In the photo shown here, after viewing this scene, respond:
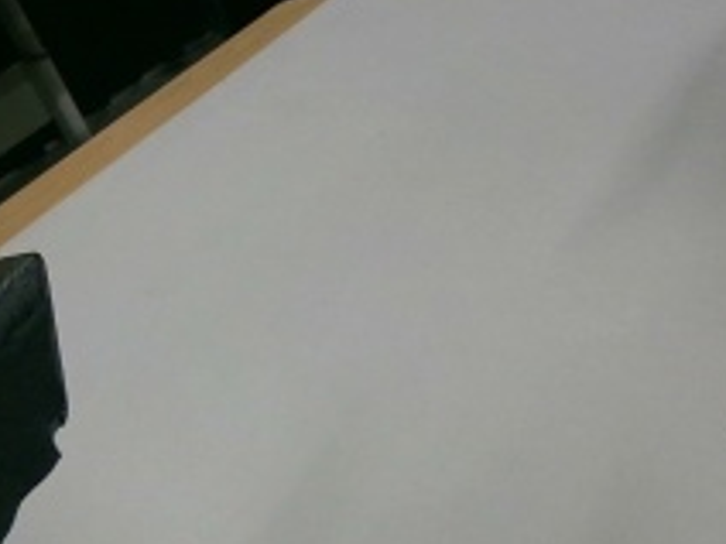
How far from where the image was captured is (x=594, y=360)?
239 millimetres

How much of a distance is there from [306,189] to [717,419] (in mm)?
224

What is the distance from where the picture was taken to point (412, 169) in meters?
0.36

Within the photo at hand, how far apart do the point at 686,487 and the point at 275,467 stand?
0.12m

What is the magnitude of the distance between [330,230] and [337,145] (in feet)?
0.27

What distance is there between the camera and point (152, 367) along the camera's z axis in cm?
29.2

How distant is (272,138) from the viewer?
1.414ft

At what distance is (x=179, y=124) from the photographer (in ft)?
1.58

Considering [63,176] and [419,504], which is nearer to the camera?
[419,504]

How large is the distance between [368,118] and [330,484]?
247 mm

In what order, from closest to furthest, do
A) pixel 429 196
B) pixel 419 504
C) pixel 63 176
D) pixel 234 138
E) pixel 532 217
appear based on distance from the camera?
pixel 419 504, pixel 532 217, pixel 429 196, pixel 234 138, pixel 63 176

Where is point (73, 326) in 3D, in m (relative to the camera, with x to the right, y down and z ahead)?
(-0.129, 0.025, 0.328)

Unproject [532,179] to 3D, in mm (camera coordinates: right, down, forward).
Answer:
(74, -40, 331)

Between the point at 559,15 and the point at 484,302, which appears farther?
the point at 559,15

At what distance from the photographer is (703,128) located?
0.33m

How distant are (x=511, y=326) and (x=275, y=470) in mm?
95

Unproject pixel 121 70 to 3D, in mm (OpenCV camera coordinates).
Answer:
(-760, -633, 2361)

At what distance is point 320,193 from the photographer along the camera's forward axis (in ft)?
1.21

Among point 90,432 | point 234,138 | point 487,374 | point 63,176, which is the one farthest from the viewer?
point 63,176

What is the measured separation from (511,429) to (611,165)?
14.9 cm

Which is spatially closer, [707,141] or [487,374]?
[487,374]

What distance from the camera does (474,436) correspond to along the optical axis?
0.742ft

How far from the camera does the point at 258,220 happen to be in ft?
1.19
